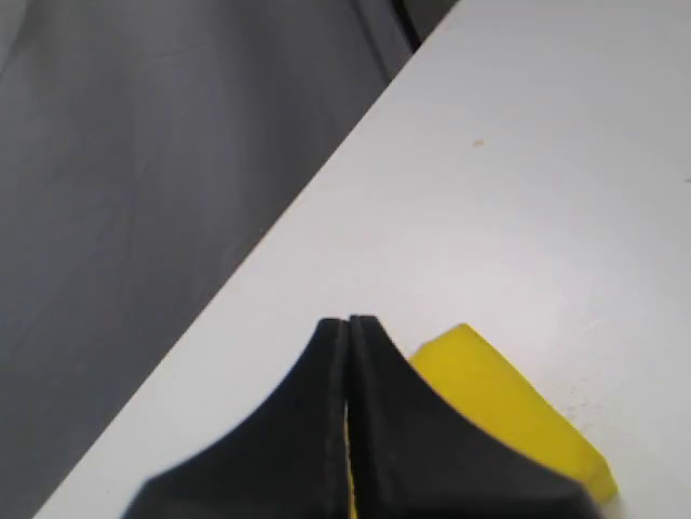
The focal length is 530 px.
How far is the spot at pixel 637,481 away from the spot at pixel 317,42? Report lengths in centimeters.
About 91.4 cm, straight-line.
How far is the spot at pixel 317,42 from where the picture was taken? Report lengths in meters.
I'd say 1.011 m.
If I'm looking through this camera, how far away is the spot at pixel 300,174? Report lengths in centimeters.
About 107.5 cm from the camera.
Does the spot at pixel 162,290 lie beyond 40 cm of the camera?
yes
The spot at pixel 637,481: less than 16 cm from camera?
no
